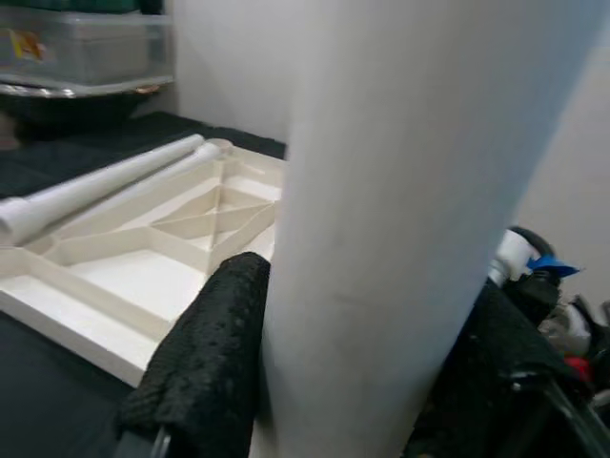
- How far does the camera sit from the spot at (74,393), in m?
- 0.319 m.
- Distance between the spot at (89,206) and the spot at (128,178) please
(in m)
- 0.074 m.
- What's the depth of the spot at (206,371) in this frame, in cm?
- 5.4 cm.
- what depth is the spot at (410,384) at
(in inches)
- 2.5 in.
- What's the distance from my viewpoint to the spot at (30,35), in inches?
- 27.8 in.
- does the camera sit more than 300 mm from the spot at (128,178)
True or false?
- True.
